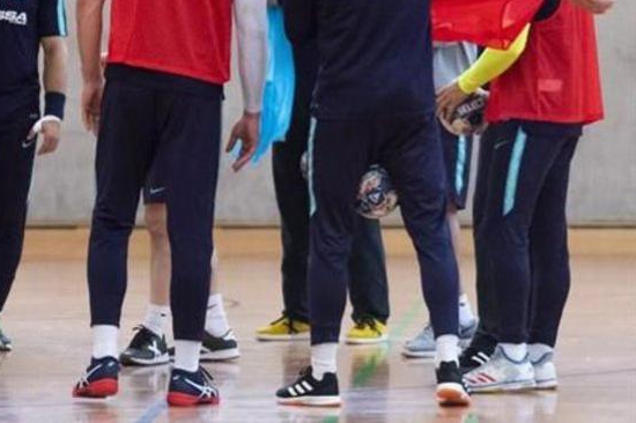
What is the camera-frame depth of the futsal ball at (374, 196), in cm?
1432.8
